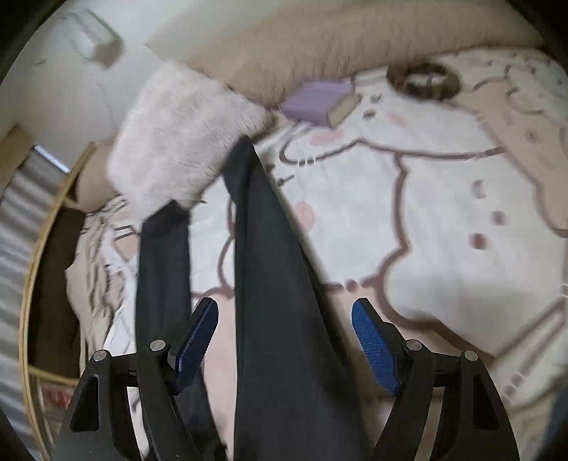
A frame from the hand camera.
How far does the surface at [230, 154] sit from the surface at [345, 144]? A rough figure will do. Around 214mm.
What's the range from the camera to the surface at [345, 144]? A rough figure will do. Around 297mm.
Do you think the surface at [247, 268] or the surface at [400, 311] is closer to the camera? The surface at [400, 311].
Of the two, the surface at [439, 297] and the surface at [372, 334], which is closest to the camera? The surface at [372, 334].
For this image, determine the depth of the surface at [230, 154]. A rough figure will do. Around 387mm.
Tell me how far it is between the surface at [247, 268] and the surface at [372, 334]. A rough figure will do. Around 209mm.
The surface at [334, 218] is how far from the camera? A rough figure will do. Around 258mm.
